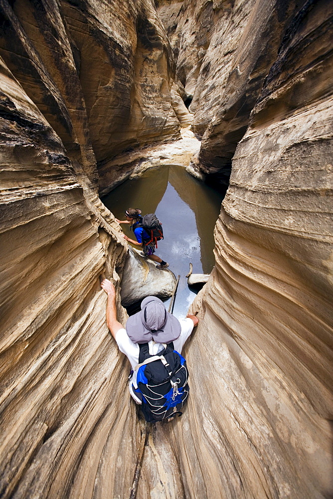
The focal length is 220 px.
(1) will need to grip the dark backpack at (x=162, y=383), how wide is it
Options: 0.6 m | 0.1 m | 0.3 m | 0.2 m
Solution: 0.3 m
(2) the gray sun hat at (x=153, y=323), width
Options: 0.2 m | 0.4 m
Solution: 0.4 m
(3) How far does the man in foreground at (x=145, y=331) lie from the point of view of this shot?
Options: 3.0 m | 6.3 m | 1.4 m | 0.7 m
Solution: 1.4 m
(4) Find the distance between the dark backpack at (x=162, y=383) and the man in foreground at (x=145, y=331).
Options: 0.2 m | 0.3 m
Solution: 0.3 m
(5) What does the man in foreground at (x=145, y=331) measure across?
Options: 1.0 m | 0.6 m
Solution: 0.6 m
